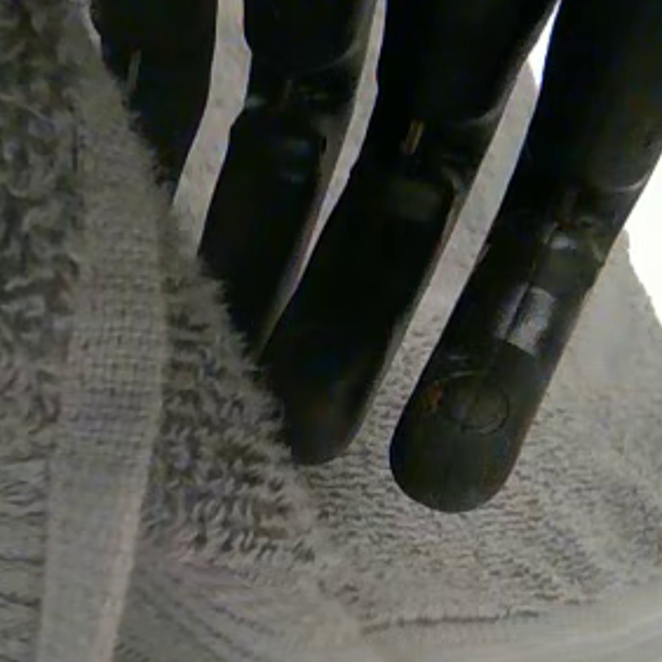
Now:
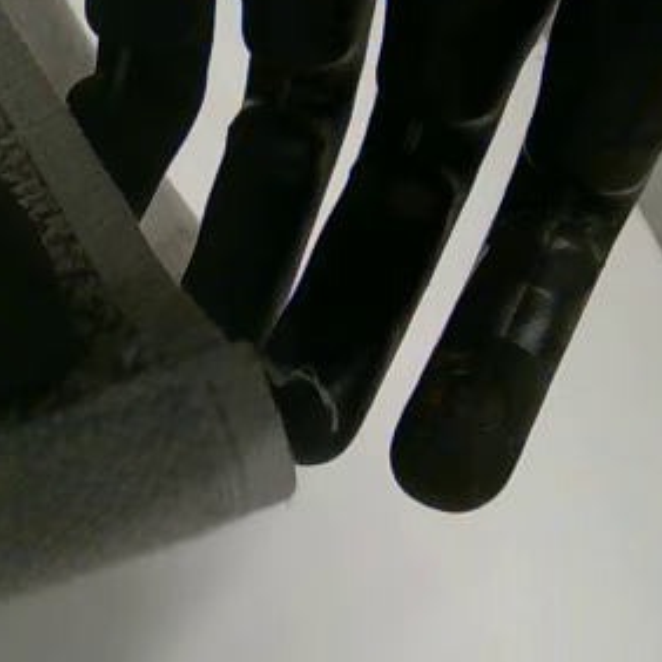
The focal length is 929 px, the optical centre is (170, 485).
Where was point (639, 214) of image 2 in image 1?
out of view
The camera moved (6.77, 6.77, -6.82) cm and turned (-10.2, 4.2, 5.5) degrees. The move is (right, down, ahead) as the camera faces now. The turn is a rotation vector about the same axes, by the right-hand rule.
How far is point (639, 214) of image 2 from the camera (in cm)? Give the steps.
In image 1: out of view, so can't triangulate
Estimated depth ≈ 60.7 cm
